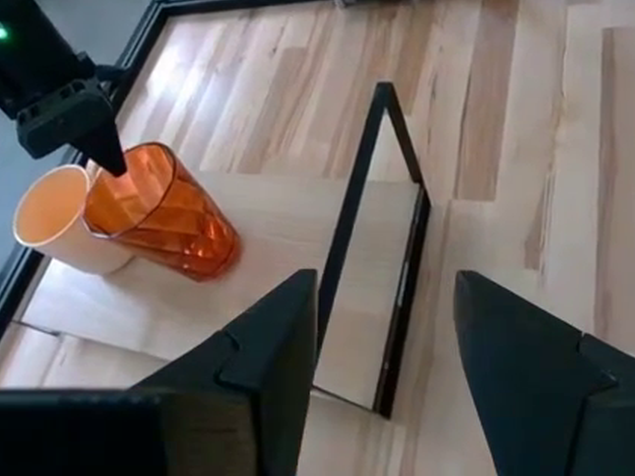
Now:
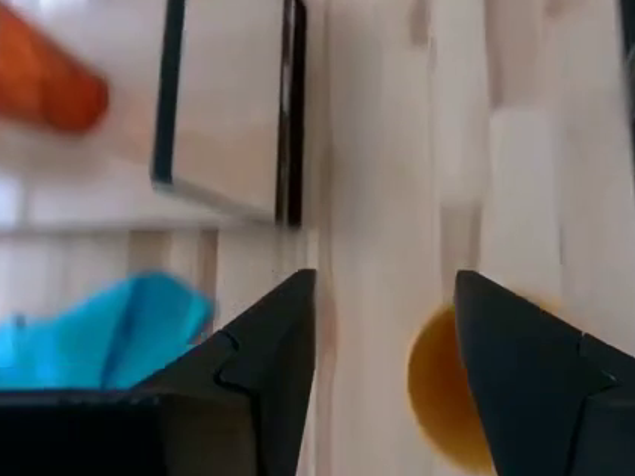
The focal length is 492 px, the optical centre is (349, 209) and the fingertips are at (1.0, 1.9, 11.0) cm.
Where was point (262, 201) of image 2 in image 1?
[360, 391]
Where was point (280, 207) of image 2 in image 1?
[376, 400]
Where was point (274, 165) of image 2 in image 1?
[378, 357]
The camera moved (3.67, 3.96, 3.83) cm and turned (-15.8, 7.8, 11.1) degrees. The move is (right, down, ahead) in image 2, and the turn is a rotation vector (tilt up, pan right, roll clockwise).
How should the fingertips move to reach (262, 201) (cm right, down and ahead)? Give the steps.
Match in image 1: (360, 391)
Lens distortion: small
Corrected for the turn = (360, 391) rotated by (15.8, -7.8, -11.1) degrees = (314, 250)
Disparity in x = 314 − 262 = 52 px
Pixels from centre = 314 − 349 = -35 px
Depth = (focal length × move right − pixels from centre × move ahead) / disparity = (492 × 3.67 − (-35) × 3.83) / 52 = (1805.64 − (-134.05)) / 52 = 1939.69 / 52 = 37.3 cm
Right of the camera = (x − centre x) × depth / focal length = (262 − 349) × 37.3 / 492 = -6.6 cm
Down from the camera = (y − centre y) × depth / focal length = (201 − 209) × 37.3 / 492 = -0.6 cm
Offset = (right, down, depth) − fingertips = (-6.6, -0.6, 37.3) − (1.0, 1.9, 11.0) = (-7.6, -2.5, 26.3) cm
Would the fingertips close on that exact spot? no
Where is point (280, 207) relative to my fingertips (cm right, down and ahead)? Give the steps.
Match in image 1: (376, 400)
Lens distortion: small
Corrected for the turn = (376, 400) rotated by (15.8, -7.8, -11.1) degrees = (331, 254)
Disparity in x = 331 − 280 = 51 px
Pixels from centre = 331 − 349 = -18 px
Depth = (focal length × move right − pixels from centre × move ahead) / disparity = (492 × 3.67 − (-18) × 3.83) / 51 = (1805.64 − (-68.94)) / 51 = 1874.58 / 51 = 36.8 cm
Right of the camera = (x − centre x) × depth / focal length = (280 − 349) × 36.8 / 492 = -5.2 cm
Down from the camera = (y − centre y) × depth / focal length = (207 − 209) × 36.8 / 492 = -0.1 cm
Offset = (right, down, depth) − fingertips = (-5.2, -0.1, 36.8) − (1.0, 1.9, 11.0) = (-6.2, -2.0, 25.8) cm
Would the fingertips close on that exact spot? no
